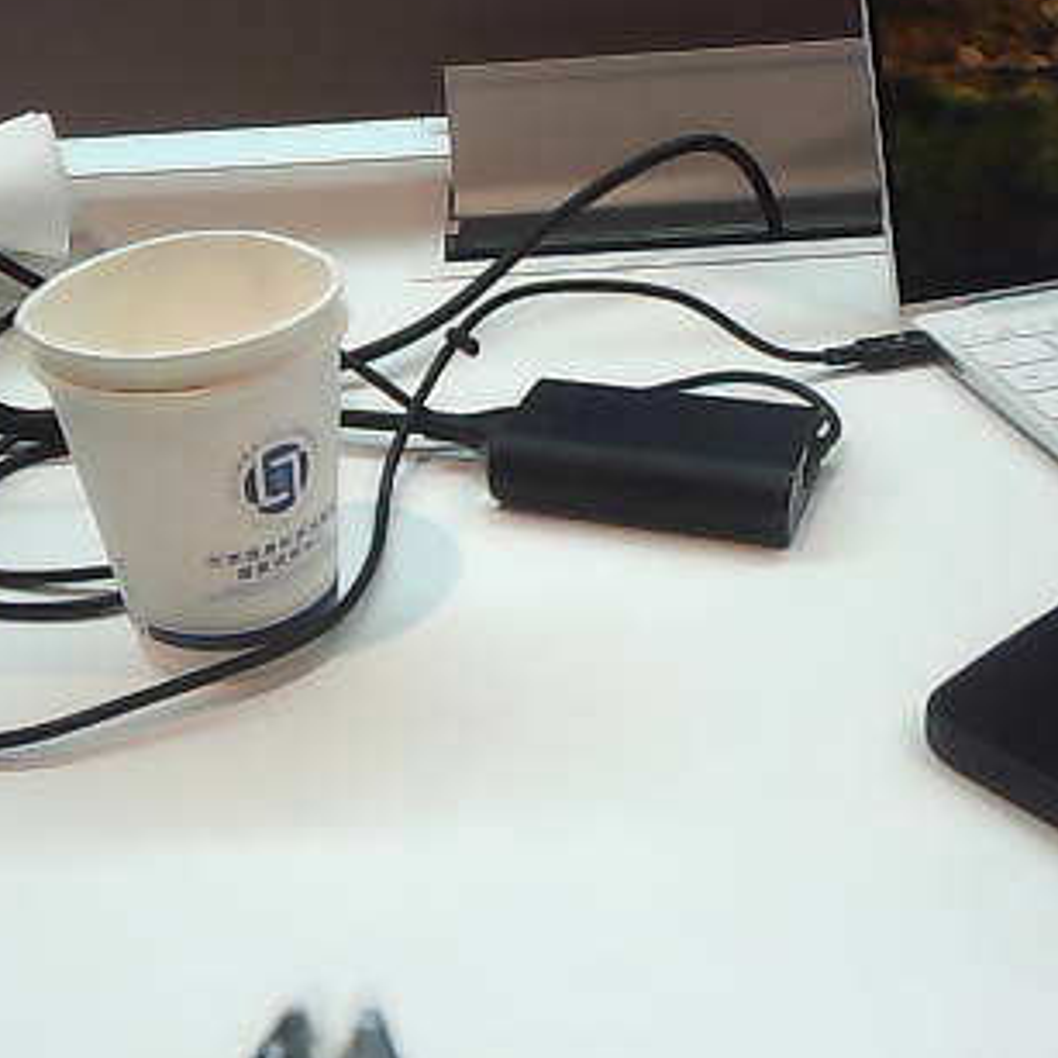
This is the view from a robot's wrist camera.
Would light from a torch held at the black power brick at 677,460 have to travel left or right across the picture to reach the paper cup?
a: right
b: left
b
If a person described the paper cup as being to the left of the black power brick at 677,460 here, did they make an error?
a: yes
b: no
b
